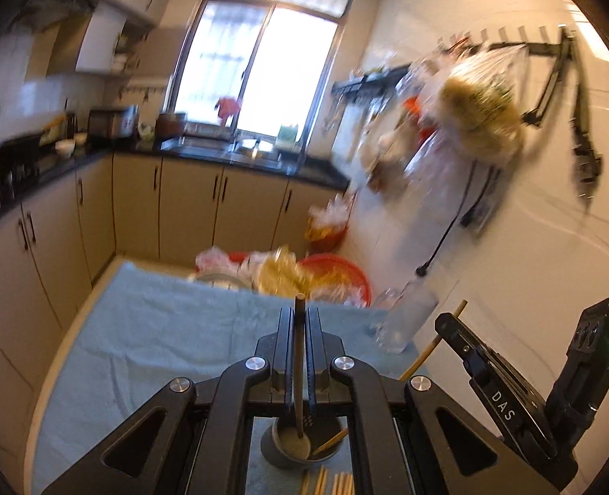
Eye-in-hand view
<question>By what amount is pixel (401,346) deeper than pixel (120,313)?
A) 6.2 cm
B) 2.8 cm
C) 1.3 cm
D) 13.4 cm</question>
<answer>D</answer>
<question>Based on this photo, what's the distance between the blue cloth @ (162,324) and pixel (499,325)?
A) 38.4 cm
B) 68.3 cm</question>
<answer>B</answer>
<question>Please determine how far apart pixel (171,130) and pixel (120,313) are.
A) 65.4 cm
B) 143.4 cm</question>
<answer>B</answer>
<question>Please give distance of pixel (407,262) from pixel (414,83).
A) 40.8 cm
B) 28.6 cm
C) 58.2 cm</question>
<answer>C</answer>
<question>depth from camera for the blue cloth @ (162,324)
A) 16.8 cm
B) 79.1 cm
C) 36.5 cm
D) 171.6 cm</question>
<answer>C</answer>
